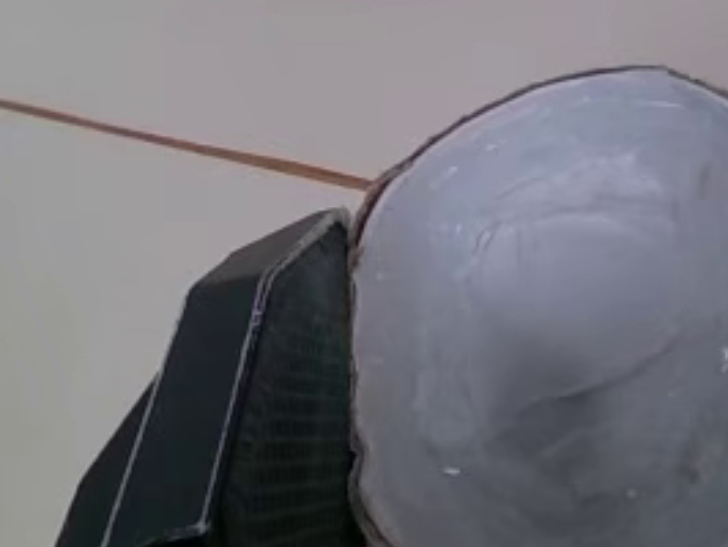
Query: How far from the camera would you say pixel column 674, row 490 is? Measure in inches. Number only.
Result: 2.9
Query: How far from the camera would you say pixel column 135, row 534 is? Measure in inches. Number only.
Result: 2.6
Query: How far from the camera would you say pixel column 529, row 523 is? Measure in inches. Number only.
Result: 3.1
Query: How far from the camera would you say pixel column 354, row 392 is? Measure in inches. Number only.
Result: 3.5
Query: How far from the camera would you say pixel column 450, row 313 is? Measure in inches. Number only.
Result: 3.5
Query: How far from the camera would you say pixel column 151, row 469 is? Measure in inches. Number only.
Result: 2.7
